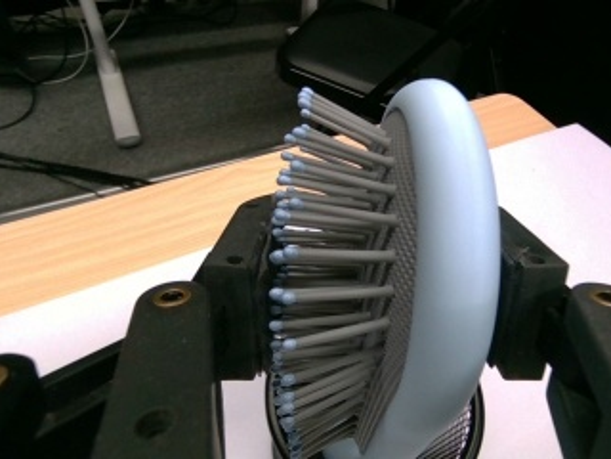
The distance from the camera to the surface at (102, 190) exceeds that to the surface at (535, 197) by 812 millimeters.
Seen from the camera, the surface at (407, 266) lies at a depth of 78 millimeters.
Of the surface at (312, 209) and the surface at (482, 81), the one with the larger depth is the surface at (482, 81).
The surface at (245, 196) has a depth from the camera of 382 millimeters.
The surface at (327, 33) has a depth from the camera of 958 millimeters.
